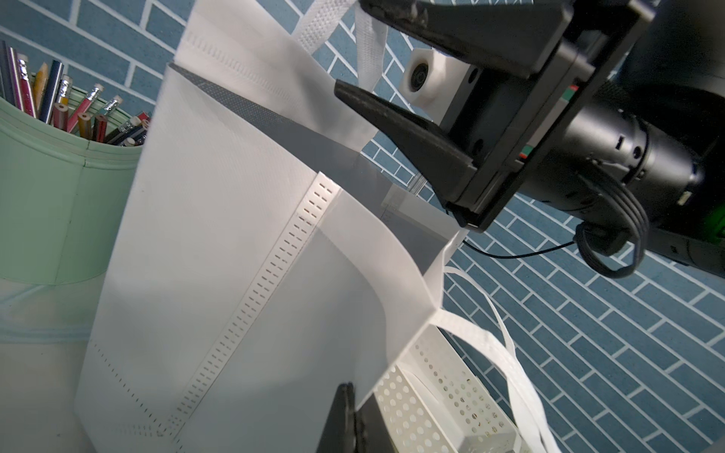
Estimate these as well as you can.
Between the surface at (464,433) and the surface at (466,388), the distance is 3 in.
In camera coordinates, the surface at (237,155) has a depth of 4 in.
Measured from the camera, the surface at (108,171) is 9 in away.
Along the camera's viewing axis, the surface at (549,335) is 25 in out.
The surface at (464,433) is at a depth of 19 in.
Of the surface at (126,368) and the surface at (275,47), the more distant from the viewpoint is the surface at (126,368).
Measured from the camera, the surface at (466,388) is 19 in away.
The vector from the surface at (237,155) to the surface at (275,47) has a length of 2 in.
